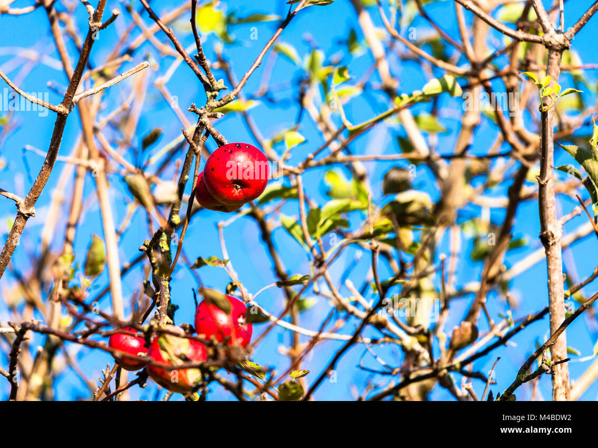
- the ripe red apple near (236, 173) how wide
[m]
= 0.063
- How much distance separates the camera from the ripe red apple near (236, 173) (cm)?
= 86.4
